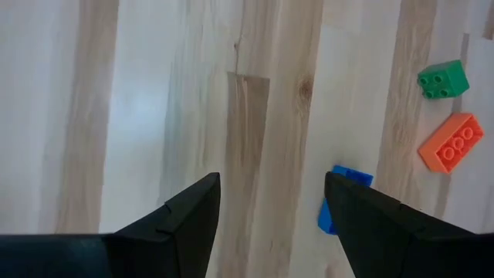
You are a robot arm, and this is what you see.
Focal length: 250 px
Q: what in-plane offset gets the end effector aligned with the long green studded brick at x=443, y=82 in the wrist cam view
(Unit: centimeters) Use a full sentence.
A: The sideways and vertical offset from the gripper's axis to the long green studded brick at x=443, y=82 is 18.3 centimetres to the right and 2.7 centimetres up.
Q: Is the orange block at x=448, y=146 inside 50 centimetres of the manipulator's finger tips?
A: yes
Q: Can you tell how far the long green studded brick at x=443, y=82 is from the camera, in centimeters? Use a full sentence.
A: Judging by eye, the long green studded brick at x=443, y=82 is 24.7 centimetres from the camera.
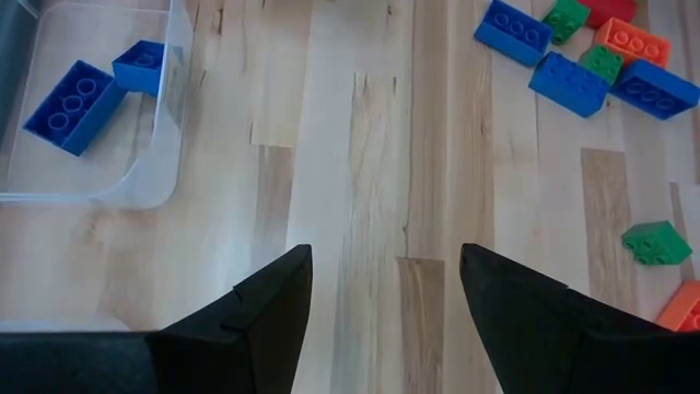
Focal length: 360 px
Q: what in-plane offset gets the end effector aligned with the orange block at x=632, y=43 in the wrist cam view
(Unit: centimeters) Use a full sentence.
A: The sideways and vertical offset from the gripper's axis to the orange block at x=632, y=43 is 26.0 centimetres to the right and 8.3 centimetres up.
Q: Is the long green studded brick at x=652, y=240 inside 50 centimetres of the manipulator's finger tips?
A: yes
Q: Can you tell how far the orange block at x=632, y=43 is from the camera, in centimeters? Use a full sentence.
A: Judging by eye, the orange block at x=632, y=43 is 34.0 centimetres from the camera.
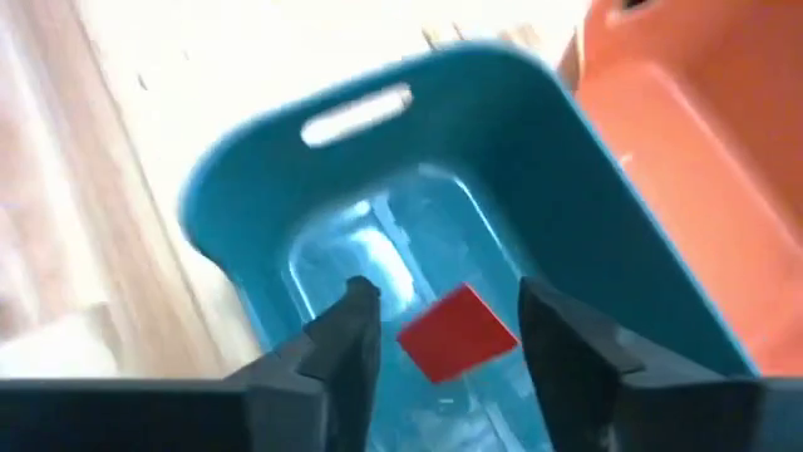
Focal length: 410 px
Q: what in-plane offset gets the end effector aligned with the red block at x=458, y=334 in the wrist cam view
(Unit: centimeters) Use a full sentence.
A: The sideways and vertical offset from the gripper's axis to the red block at x=458, y=334 is 0.9 centimetres to the right and 4.1 centimetres down.
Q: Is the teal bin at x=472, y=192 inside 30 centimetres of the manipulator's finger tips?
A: yes
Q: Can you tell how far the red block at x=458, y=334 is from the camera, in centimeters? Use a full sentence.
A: Judging by eye, the red block at x=458, y=334 is 16.4 centimetres from the camera.
